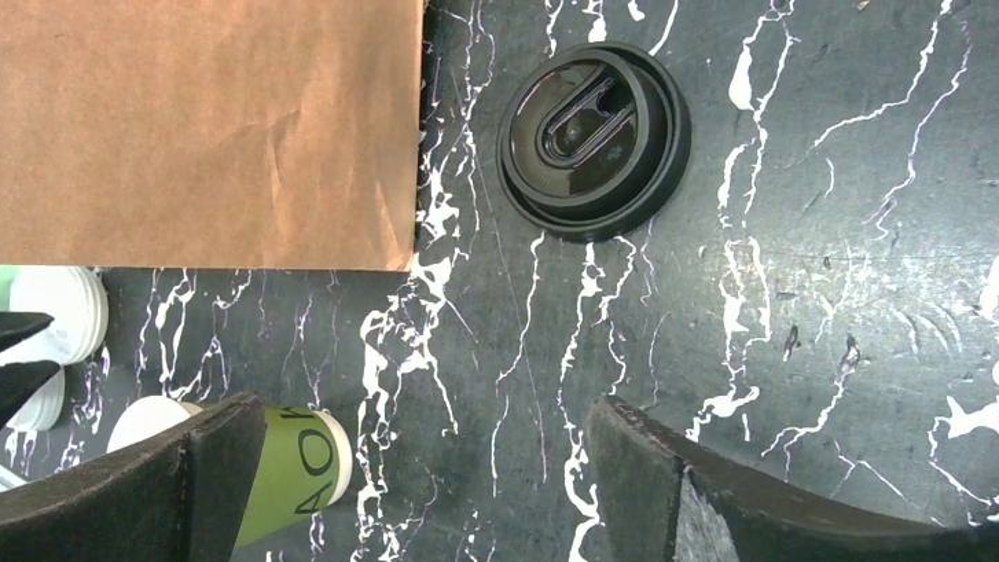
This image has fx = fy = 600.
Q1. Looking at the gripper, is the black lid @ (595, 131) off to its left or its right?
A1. right

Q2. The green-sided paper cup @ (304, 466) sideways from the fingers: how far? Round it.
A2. 7 centimeters left

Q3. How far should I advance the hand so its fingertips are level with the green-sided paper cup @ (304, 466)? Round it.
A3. 7 centimeters

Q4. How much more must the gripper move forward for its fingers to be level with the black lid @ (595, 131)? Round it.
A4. 15 centimeters

